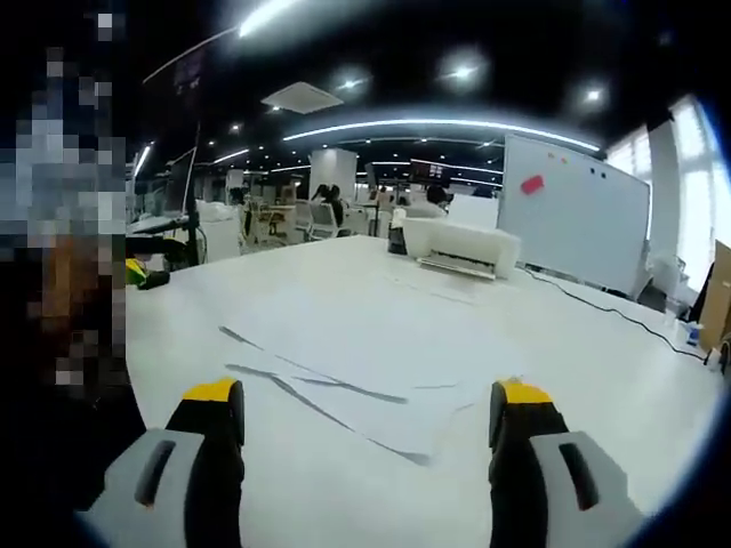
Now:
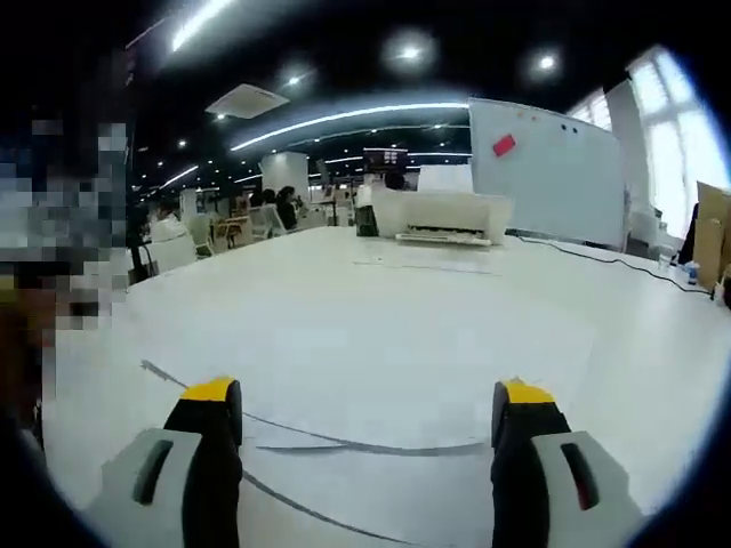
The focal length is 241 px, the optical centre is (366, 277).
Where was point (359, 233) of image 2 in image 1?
[389, 249]
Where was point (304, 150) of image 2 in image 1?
[354, 148]
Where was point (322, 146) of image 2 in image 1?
[372, 147]
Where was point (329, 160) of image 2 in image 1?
[378, 161]
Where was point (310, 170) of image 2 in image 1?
[358, 169]
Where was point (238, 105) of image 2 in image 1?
[293, 100]
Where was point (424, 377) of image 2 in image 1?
[391, 362]
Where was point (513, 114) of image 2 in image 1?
[544, 154]
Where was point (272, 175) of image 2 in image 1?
[320, 168]
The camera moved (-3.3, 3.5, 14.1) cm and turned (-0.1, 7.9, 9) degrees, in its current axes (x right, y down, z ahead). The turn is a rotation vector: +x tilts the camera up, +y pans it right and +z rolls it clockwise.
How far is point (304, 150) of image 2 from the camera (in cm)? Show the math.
In image 1: (354, 148)
Lens distortion: too large to triangulate
Estimated depth ≈ 512.0 cm
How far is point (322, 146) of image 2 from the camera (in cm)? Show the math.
In image 1: (372, 147)
Lens distortion: too large to triangulate
Estimated depth ≈ 511.0 cm
